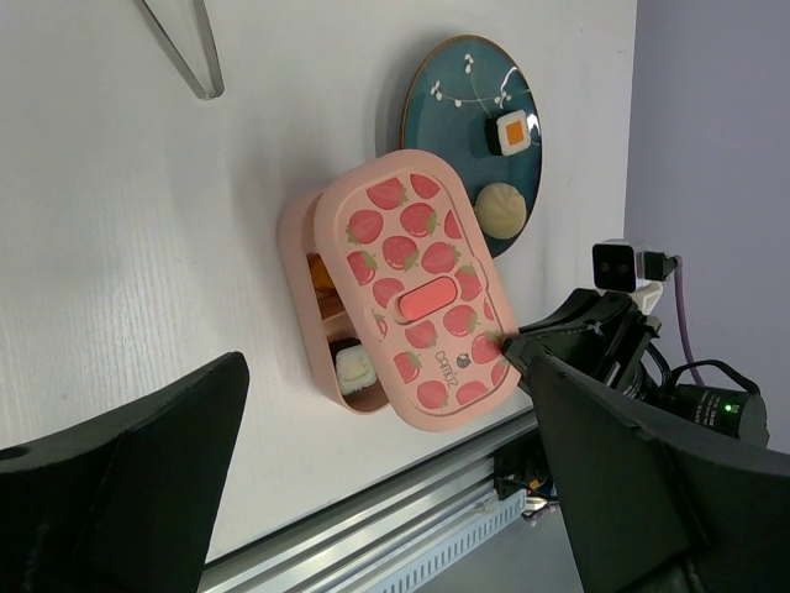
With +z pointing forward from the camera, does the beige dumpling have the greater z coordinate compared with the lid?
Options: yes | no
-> yes
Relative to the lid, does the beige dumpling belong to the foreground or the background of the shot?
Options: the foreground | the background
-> the background
